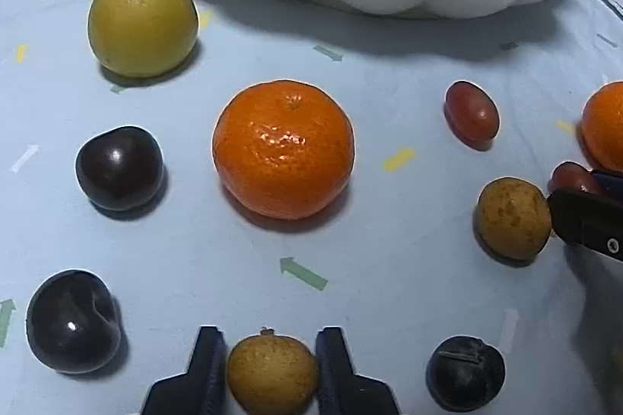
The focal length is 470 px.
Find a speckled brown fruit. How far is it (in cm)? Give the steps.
Location: (272, 370)
Edges: (237, 402), (308, 349)
Size in pixels = sqrt((308 - 237)**2 + (402 - 349)**2) = 89 px
True size ~ 2.2 cm
Depth = focal length * true size / size in pixels = 470 * 2.2 / 89 = 11.6 cm
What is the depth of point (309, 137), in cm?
13.2
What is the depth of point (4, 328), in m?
0.129
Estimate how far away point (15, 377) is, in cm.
12.1
